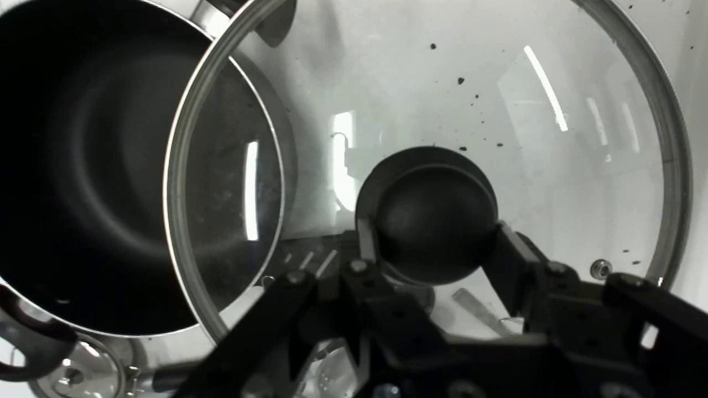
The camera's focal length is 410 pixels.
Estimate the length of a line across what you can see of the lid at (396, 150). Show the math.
Real size ≈ 24.9 cm
Edge pixels: (164, 179), (681, 116)
Size in pixels = √((681 − 164)² + (179 − 116)²) = 521 px
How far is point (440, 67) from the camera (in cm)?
35.8
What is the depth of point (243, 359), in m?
0.087
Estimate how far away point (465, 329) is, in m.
0.400
